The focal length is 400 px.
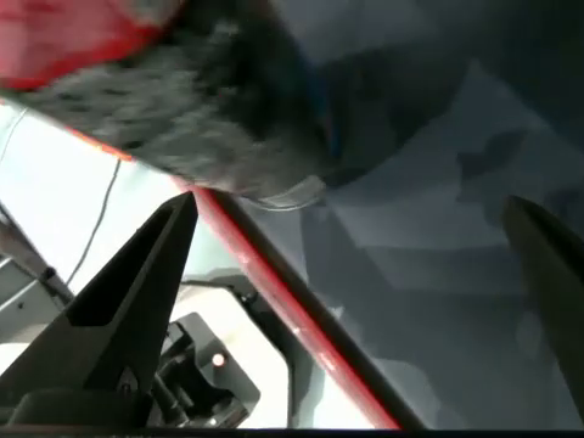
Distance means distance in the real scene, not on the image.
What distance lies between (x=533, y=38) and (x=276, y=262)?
0.613ft

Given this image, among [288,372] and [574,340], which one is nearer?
[574,340]

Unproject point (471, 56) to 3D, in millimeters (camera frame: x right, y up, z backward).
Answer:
(100, 91, -213)

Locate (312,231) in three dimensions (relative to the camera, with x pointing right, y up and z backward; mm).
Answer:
(11, -7, -218)

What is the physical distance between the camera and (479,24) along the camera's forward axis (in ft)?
0.704

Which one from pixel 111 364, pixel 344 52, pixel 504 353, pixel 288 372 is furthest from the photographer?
pixel 288 372

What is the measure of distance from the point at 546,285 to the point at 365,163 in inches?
5.23

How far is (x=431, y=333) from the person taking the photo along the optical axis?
0.647 feet

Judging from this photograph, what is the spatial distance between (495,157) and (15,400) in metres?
0.213

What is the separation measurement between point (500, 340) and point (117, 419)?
0.184 meters

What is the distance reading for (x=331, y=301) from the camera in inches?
8.28

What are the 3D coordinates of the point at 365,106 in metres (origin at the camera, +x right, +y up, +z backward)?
(0.042, 0.064, -0.223)

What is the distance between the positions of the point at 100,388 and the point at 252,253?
0.150 meters

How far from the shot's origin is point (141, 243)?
103 mm

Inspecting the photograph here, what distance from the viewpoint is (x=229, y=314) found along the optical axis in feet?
3.058

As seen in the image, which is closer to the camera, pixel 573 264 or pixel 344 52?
pixel 573 264

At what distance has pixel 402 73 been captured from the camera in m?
0.221

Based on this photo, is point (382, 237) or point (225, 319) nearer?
point (382, 237)

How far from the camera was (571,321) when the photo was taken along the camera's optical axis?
3.34 inches

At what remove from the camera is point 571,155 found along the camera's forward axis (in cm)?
19.4

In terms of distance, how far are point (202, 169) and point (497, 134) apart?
16.6 centimetres

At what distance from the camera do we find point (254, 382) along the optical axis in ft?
3.046

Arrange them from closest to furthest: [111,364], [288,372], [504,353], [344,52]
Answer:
[111,364] < [504,353] < [344,52] < [288,372]
